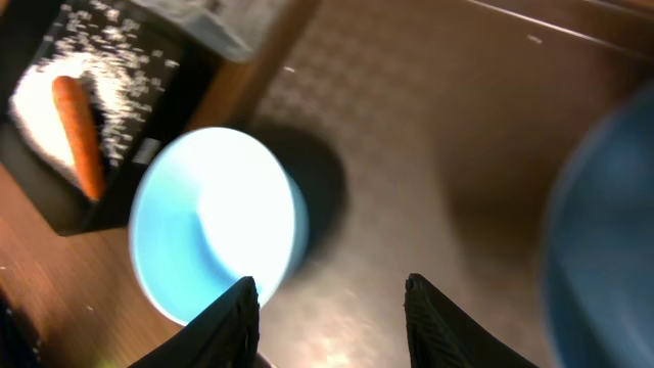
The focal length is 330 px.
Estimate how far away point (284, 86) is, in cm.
24.9
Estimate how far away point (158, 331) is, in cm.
25.9
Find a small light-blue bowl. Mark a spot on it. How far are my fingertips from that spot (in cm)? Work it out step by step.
Where the fingertips would meet: at (323, 304), depth ≈ 9.5 cm
Small light-blue bowl: at (219, 223), depth ≈ 24.7 cm
Forward = object depth - fingertip depth = 24.7 - 9.5 = 15.2 cm
Right of the fingertips ≈ -7.8 cm
Down from the fingertips ≈ -0.4 cm
Straight-line distance = sqrt(forward^2 + right^2 + down^2) = sqrt(15.2^2 + (-7.8)^2 + (-0.4)^2) = 17.1 cm
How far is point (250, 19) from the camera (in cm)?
24.0
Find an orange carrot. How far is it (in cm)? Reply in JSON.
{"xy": [68, 93], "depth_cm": 30.7}
